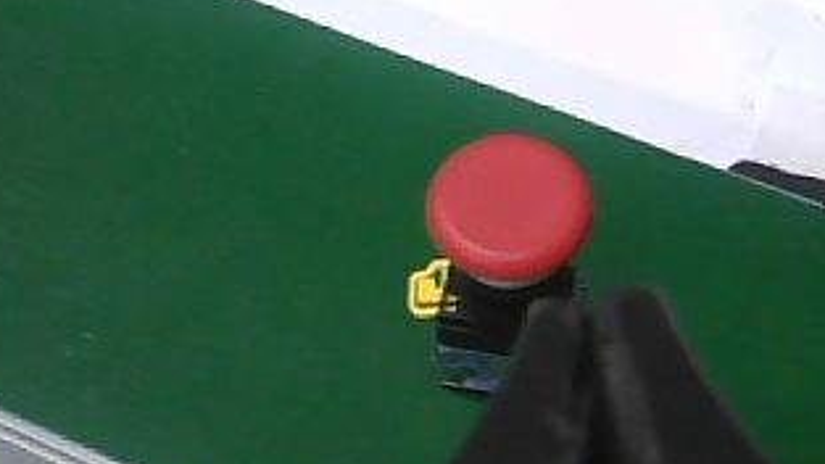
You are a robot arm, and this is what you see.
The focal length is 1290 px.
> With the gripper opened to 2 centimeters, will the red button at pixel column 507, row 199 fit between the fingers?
no
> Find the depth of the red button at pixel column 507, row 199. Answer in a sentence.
From the viewpoint of this photo, the red button at pixel column 507, row 199 is 30.0 centimeters away.
